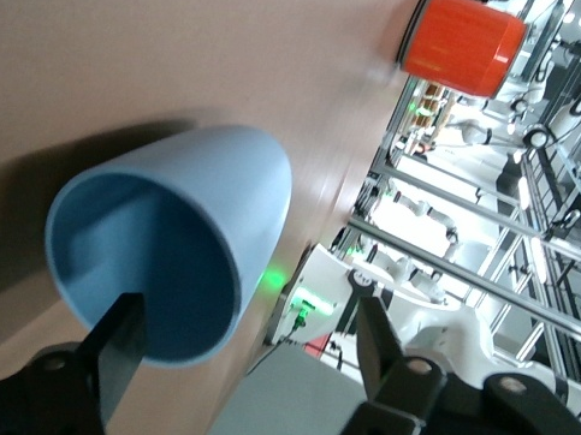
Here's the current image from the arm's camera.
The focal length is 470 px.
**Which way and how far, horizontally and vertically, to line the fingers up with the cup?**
Just 1.5 in left and 0.7 in up.

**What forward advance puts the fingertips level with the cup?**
Around 2.2 in to go.

